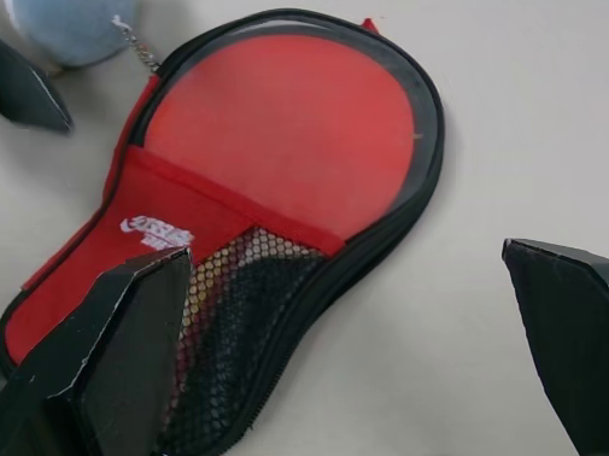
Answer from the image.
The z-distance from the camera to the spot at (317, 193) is 0.243 meters.
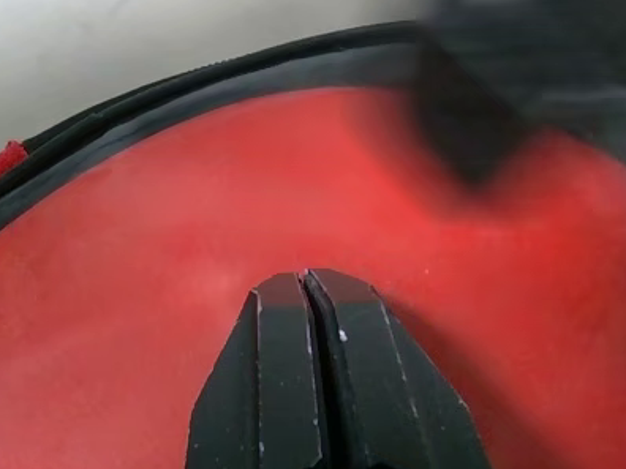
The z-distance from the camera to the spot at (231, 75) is 0.128 meters.
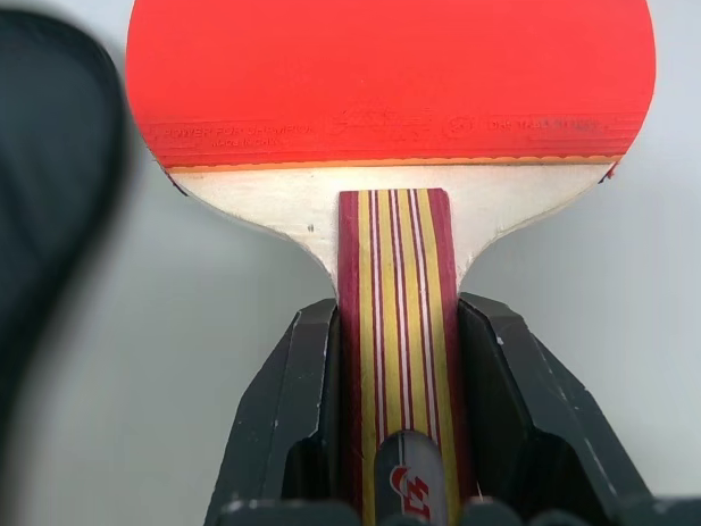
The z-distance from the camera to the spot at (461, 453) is 0.077 meters.
